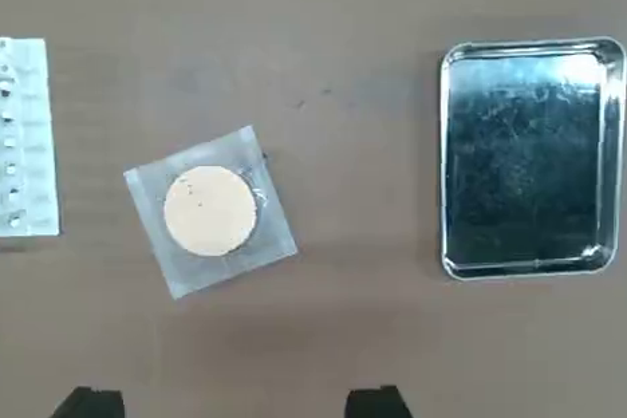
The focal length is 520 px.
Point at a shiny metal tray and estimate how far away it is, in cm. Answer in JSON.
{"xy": [531, 110], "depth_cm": 58.3}
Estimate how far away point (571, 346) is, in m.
0.63
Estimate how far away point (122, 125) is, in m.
0.58
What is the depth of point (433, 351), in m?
0.63
